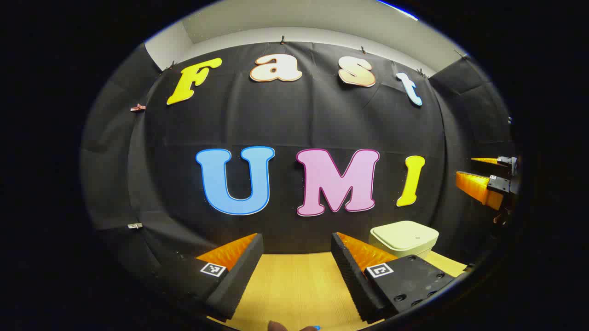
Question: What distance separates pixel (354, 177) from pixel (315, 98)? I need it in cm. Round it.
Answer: 41 centimetres

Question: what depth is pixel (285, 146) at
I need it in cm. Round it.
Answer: 55 centimetres

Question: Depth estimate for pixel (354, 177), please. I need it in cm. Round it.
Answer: 58 centimetres

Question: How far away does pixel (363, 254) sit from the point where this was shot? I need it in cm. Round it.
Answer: 9 centimetres

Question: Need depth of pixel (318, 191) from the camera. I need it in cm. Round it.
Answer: 57 centimetres

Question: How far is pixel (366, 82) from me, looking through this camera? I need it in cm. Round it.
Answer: 55 centimetres

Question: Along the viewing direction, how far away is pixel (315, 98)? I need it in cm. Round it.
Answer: 55 centimetres

